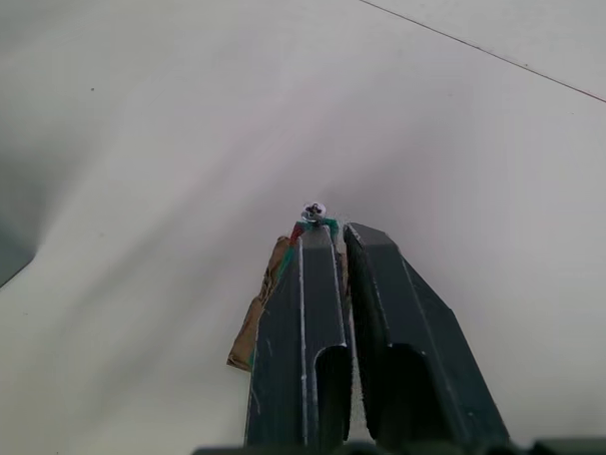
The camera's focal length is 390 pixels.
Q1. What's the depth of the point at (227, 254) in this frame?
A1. 5.0 inches

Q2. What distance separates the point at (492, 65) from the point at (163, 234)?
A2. 6.1 inches

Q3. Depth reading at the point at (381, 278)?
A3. 2.8 inches

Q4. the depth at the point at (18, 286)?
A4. 4.8 inches

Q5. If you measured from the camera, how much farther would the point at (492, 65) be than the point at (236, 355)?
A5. 2.6 inches

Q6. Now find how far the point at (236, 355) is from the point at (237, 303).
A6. 0.6 inches

